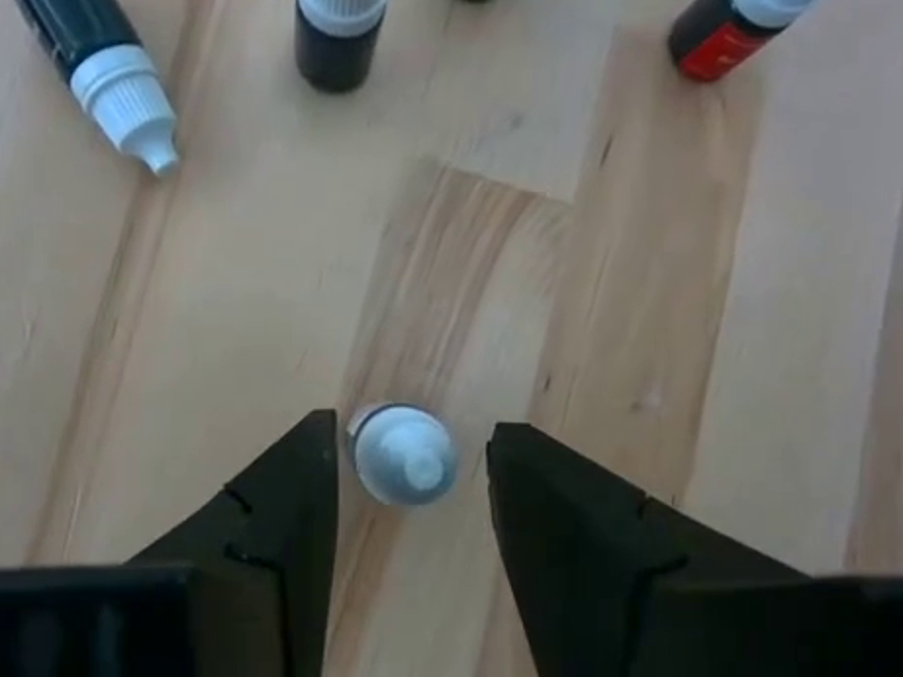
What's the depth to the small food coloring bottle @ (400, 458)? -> Maybe 10.4 cm.
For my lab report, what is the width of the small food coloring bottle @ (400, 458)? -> 1.9 cm
